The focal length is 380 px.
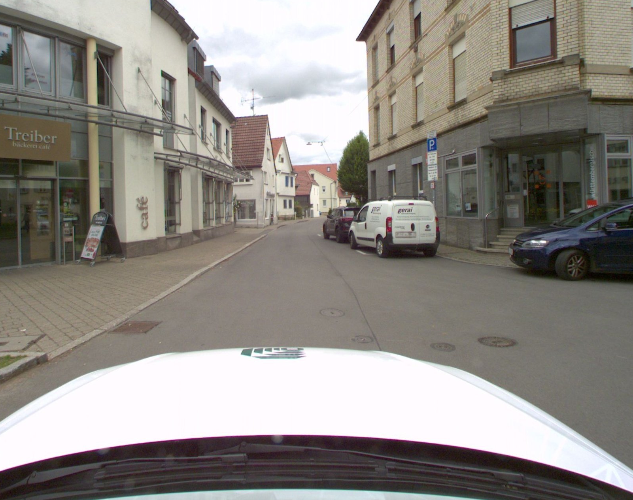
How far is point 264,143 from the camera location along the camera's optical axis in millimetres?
31844

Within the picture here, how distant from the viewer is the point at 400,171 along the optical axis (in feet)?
59.4

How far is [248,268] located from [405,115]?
38.3 feet

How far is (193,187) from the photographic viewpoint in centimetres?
1621

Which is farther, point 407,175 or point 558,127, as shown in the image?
point 407,175

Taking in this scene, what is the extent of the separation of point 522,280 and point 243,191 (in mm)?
25057

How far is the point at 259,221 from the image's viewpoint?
1209 inches

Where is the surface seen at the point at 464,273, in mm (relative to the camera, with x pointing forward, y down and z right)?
(8895, 449, 3107)

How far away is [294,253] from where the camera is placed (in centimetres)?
1269

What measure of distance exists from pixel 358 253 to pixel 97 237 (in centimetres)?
766

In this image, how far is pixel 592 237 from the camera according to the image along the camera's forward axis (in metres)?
8.10

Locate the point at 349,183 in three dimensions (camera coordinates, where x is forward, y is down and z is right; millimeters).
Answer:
(45314, -7778, 3676)

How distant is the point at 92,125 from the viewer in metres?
9.65

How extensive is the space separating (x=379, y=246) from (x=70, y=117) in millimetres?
9579

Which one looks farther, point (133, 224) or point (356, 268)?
point (133, 224)

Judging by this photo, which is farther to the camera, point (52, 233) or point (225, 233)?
point (225, 233)

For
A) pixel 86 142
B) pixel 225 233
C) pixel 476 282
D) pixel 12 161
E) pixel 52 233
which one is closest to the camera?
pixel 476 282

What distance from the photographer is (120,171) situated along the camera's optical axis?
10743 millimetres

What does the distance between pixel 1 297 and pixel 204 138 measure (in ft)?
42.8

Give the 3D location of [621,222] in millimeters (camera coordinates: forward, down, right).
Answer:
(9177, -647, 6457)

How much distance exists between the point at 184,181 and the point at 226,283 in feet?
27.1

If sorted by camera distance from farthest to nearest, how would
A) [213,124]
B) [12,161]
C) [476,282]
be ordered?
[213,124] > [12,161] > [476,282]

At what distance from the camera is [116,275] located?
8.38m
